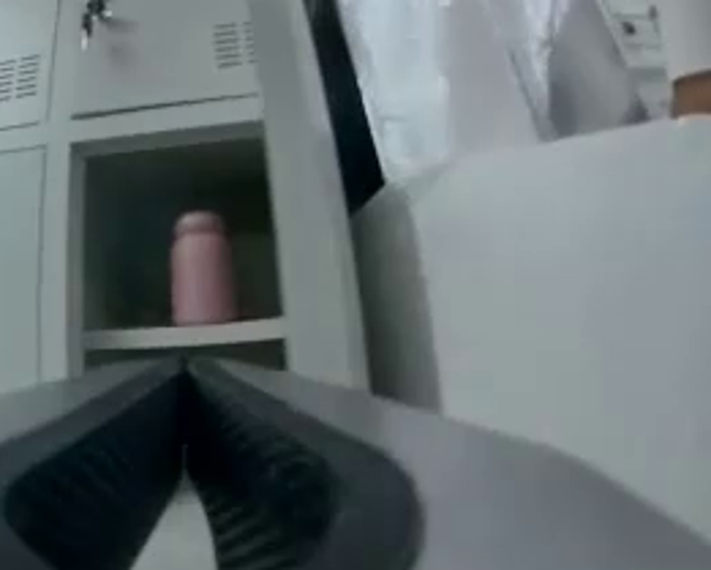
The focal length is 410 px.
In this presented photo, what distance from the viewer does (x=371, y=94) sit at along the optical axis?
0.461m

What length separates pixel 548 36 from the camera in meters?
0.538

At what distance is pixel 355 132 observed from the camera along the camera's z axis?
50.4 centimetres

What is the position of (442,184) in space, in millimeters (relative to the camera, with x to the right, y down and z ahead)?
(84, -90, 397)

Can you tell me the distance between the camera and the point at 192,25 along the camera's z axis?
39.0 cm

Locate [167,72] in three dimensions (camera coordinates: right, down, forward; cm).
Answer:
(-20.0, -23.4, 38.1)

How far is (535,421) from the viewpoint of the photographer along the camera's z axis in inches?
15.86

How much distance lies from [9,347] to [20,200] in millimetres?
163

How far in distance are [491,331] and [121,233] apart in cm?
44.1

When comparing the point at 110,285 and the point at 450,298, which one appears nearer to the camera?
the point at 450,298

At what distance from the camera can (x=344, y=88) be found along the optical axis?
0.500 meters

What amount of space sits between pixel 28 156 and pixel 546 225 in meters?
0.543

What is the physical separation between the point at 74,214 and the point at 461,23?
1.799 feet

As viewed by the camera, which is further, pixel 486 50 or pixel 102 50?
pixel 486 50

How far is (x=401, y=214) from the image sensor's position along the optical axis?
0.413 meters

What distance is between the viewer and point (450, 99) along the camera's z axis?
48.9 cm

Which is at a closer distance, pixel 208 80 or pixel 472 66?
pixel 208 80
